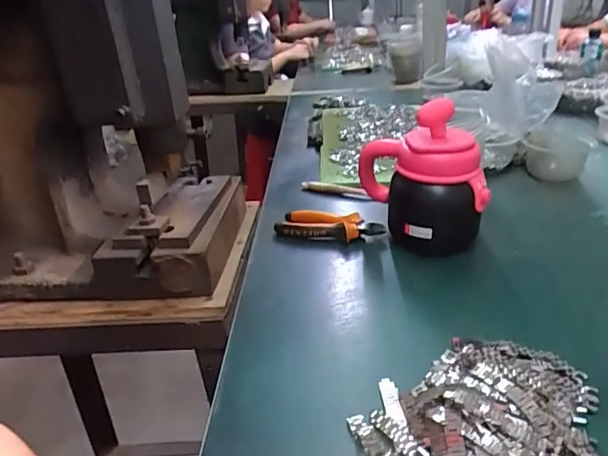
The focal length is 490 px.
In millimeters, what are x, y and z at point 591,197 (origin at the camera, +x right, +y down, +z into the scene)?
(440, -47, 720)

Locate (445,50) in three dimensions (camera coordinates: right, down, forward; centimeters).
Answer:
(40.7, -50.8, 136.9)

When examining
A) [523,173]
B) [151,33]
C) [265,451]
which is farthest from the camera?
[523,173]

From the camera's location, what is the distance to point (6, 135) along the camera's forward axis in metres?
0.583

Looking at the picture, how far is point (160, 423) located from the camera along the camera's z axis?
51.69 inches

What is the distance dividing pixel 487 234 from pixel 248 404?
1.197 ft

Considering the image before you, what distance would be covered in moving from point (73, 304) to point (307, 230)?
294 millimetres

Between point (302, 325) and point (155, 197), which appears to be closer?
point (302, 325)

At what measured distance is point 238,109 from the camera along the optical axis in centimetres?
175.6

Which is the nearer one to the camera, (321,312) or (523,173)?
(321,312)

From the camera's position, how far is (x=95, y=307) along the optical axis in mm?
573

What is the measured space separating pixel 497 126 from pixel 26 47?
74.6 cm

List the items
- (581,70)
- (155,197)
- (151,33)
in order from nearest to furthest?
(151,33), (155,197), (581,70)

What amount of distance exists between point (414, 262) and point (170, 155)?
0.333 meters

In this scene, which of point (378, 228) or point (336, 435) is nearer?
point (336, 435)

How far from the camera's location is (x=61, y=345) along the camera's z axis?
578 mm

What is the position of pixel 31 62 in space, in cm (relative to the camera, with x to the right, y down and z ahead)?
(-28.8, -17.5, 53.2)

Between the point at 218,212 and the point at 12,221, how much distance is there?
25.9cm

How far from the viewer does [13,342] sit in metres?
0.578

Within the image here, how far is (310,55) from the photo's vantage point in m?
2.147

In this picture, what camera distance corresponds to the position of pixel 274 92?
1.721 m

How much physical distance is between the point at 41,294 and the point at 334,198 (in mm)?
431

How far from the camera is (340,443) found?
37.7 cm
